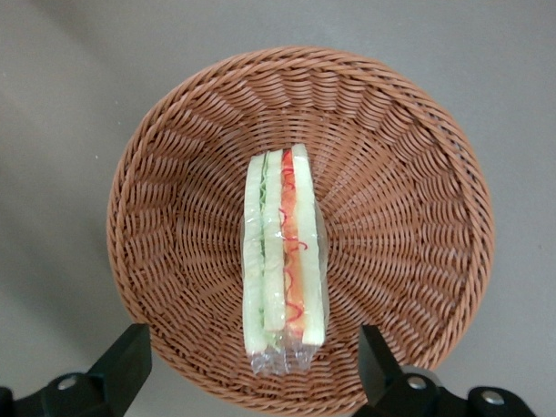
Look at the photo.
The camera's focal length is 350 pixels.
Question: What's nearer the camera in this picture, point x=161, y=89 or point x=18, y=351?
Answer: For point x=161, y=89 versus point x=18, y=351, closer to the camera is point x=161, y=89.

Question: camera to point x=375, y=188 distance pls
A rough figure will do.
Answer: In this image, the depth of point x=375, y=188 is roughly 293 millimeters.

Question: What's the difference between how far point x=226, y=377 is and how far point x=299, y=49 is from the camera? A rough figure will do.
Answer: In this image, point x=226, y=377 is behind point x=299, y=49 by roughly 66 millimeters.

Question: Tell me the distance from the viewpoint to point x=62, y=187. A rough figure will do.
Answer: The depth of point x=62, y=187 is 334 millimeters.

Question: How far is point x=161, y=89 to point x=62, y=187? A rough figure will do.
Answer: A straight line from point x=161, y=89 to point x=62, y=187 would be 134 millimeters long.

